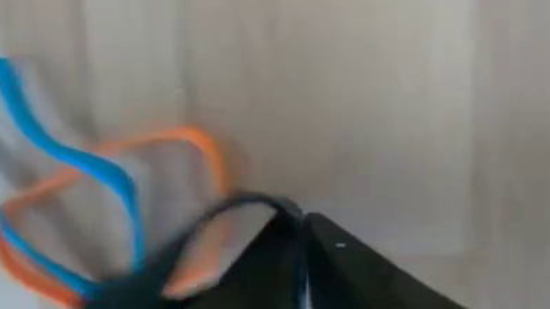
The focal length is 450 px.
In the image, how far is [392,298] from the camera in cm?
6.6

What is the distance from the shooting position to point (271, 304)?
6.3 cm

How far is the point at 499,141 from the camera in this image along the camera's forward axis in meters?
0.107

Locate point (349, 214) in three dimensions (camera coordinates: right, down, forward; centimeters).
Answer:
(1.9, 1.5, 11.4)

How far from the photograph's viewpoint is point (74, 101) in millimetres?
117

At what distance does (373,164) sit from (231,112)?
0.037 m

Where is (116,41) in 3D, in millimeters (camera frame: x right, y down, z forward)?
(-40, -29, 113)

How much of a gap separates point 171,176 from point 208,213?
14 millimetres

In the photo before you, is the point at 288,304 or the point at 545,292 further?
the point at 545,292

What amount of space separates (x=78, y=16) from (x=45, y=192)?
0.048 meters

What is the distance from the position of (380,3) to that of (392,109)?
2.5cm

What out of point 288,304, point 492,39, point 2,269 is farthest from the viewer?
point 2,269

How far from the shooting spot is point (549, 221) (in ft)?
0.358

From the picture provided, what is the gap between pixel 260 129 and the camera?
0.113 metres

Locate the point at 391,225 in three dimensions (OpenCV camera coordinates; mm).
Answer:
(29, 18, 114)

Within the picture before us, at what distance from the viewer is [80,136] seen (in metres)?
0.119

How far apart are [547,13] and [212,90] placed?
7.8 cm

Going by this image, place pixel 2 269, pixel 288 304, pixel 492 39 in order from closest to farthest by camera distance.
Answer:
pixel 288 304 < pixel 492 39 < pixel 2 269

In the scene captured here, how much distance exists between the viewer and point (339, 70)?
0.108 metres

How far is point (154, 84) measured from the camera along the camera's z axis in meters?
0.114

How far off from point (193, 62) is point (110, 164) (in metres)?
0.033

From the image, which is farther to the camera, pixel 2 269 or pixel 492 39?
pixel 2 269

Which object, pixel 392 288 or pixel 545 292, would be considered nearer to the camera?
pixel 392 288
